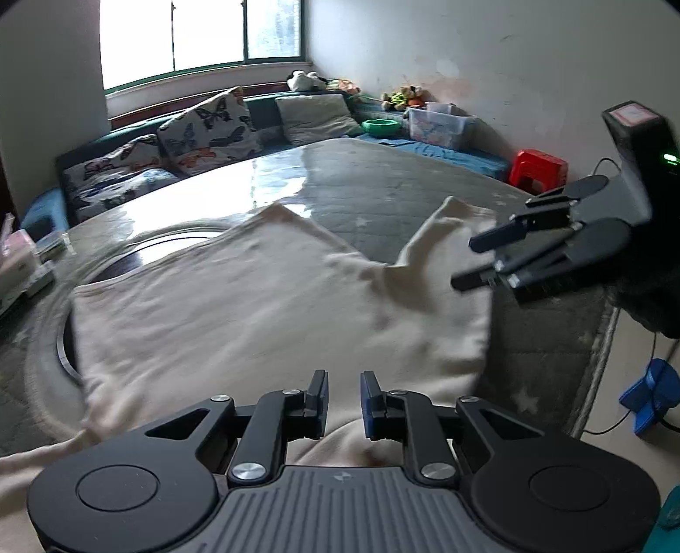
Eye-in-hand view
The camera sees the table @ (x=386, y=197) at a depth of 46.8 cm.
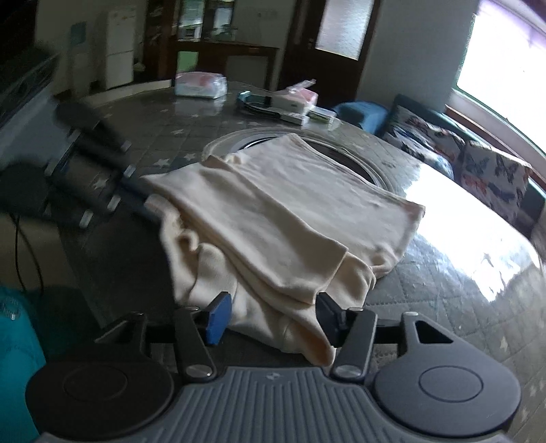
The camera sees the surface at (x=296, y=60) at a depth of 225.4 cm.
